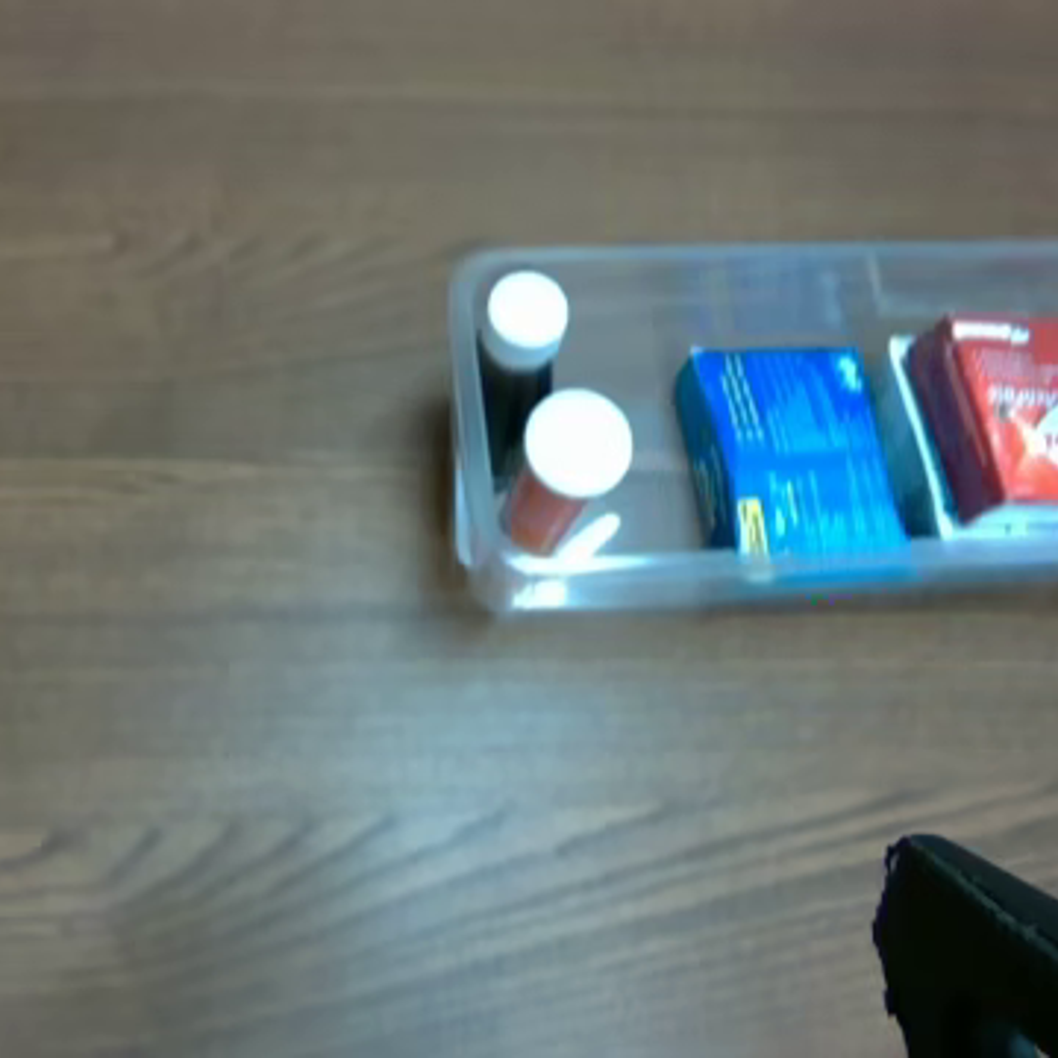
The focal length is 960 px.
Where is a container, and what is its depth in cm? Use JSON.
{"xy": [662, 298], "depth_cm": 40.0}
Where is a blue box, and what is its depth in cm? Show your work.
Position in the image: (774, 401)
Endpoints: (694, 473), (874, 432)
Size in the image = √((874 − 694)² + (473 − 432)²) = 185 px
True size ≈ 8.1 cm
Depth = focal length × true size / size in the image = 960 × 8.1 / 185 = 42.0 cm
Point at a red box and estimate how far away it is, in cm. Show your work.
Position in the image: (1000, 371)
Endpoints: (986, 318), (1051, 513)
Size in the image = √((1051 − 986)² + (513 − 318)²) = 206 px
True size ≈ 8.9 cm
Depth = focal length × true size / size in the image = 960 × 8.9 / 206 = 41.5 cm
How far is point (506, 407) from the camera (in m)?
0.373
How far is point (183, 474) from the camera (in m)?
0.430
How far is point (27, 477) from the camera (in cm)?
42.2
